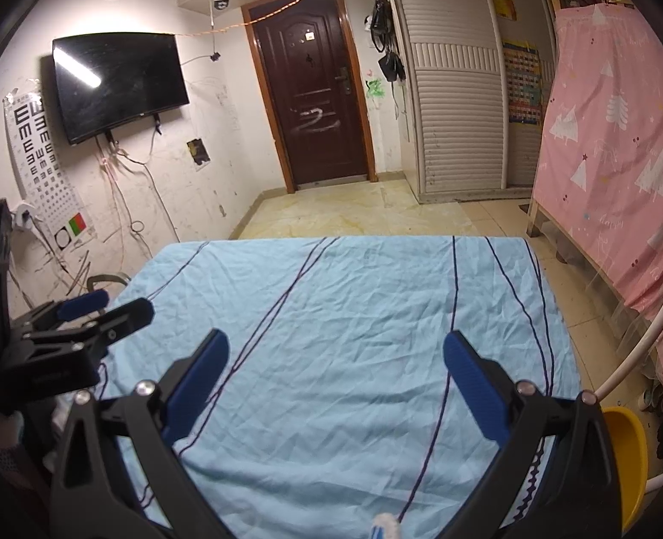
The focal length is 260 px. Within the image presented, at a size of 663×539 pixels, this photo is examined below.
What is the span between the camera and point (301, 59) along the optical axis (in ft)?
5.831

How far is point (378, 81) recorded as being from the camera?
182.1 centimetres

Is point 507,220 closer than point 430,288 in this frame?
No

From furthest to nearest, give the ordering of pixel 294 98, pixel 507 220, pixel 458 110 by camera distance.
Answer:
pixel 294 98
pixel 507 220
pixel 458 110

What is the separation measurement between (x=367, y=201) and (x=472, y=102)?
1.182 metres

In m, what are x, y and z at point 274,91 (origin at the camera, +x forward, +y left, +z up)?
(1.973, 0.531, 1.628)

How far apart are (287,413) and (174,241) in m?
1.455

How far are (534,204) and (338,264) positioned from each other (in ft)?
5.310

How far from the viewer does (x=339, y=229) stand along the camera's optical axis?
6.051 ft

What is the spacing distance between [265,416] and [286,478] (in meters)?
0.053

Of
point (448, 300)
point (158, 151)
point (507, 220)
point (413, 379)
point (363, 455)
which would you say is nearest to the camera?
point (363, 455)

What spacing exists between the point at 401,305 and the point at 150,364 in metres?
0.264

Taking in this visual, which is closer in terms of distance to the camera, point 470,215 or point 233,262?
point 233,262

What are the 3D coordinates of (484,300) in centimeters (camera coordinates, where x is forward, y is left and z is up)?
(20.7, -13.8, -2.9)

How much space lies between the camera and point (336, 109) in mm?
2064

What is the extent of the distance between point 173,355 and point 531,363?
0.325 metres

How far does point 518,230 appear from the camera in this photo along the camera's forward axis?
143.5 cm

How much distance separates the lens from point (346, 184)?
8.123 feet

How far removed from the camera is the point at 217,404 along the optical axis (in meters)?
0.178

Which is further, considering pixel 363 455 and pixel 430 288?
pixel 430 288

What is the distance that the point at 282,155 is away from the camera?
2330 mm

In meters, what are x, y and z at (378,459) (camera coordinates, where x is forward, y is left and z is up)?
(0.130, -0.028, -0.118)

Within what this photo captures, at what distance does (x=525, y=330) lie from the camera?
171 mm
